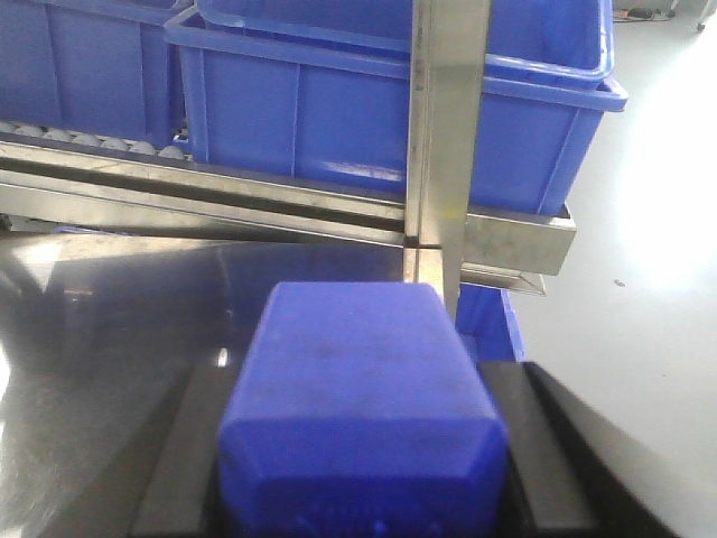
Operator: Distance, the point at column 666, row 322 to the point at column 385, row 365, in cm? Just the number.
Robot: 175.4
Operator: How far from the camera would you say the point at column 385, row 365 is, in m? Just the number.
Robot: 0.090
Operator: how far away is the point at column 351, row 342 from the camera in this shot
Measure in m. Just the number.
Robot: 0.097
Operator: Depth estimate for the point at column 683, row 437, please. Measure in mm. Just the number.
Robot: 1276
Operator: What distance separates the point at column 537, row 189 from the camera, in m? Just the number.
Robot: 0.631
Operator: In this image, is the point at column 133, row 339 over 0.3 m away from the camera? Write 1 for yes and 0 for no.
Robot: 1
